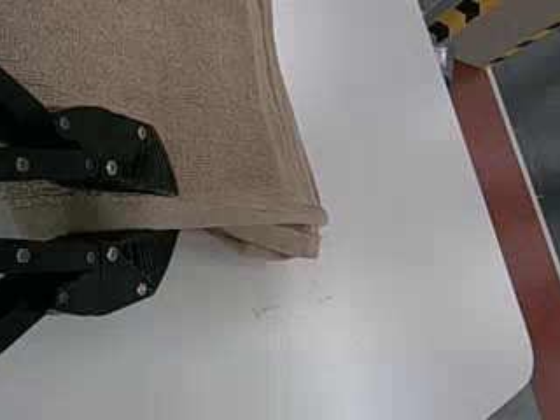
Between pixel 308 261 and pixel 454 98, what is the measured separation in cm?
244.4

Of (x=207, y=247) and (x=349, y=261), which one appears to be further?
(x=349, y=261)

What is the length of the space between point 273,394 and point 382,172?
0.693 ft

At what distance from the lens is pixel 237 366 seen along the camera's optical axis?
0.737 feet

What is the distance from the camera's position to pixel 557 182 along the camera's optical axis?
300.8cm

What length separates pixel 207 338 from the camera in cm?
22.1

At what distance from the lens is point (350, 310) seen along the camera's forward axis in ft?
0.92

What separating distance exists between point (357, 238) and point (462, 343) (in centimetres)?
14.7

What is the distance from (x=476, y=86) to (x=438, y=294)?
2759 millimetres

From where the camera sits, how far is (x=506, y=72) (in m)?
3.06

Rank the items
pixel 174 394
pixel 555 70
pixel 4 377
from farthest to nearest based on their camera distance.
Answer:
pixel 555 70, pixel 174 394, pixel 4 377

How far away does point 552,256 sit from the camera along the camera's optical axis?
2.52 meters

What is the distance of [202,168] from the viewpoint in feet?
0.79

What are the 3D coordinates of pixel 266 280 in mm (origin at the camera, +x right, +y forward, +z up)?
(-8, 252, -47)

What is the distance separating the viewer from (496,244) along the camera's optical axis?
41.7 cm

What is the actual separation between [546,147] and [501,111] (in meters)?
0.77

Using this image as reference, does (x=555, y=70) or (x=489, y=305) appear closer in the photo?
(x=489, y=305)

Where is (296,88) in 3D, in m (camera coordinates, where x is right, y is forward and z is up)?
(0.014, 0.320, 0.103)

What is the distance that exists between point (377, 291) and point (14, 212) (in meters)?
0.24

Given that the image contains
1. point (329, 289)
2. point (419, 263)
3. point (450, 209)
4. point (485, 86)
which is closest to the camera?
point (329, 289)

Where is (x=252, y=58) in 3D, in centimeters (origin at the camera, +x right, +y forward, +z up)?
(-1.9, 27.5, 10.9)

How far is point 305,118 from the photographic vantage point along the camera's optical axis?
315 mm
